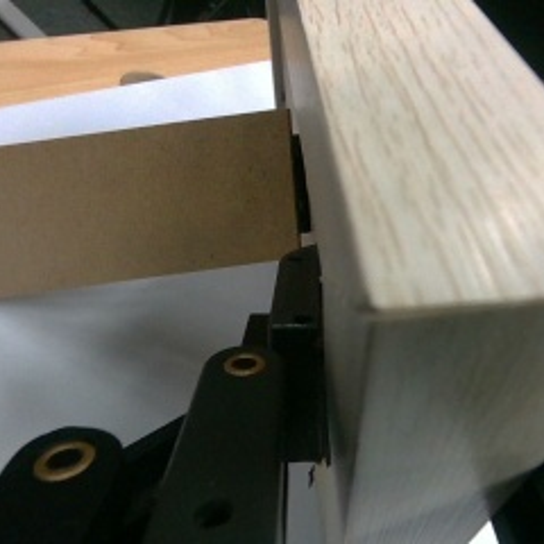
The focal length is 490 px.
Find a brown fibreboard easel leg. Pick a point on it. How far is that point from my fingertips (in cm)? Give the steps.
Where the fingertips would meet: at (359, 305), depth ~ 11.4 cm
Brown fibreboard easel leg: at (103, 216), depth ~ 18.6 cm
Ahead = object depth - fingertip depth = 18.6 - 11.4 = 7.2 cm
Right of the fingertips ~ -9.1 cm
Down from the fingertips ~ -2.9 cm
Total distance = sqrt(ahead**2 + right**2 + down**2) = sqrt(7.2**2 + (-9.1)**2 + (-2.9)**2) = 12.0 cm
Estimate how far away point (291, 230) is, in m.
0.183
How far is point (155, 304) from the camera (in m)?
0.244
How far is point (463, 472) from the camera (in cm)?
6.1
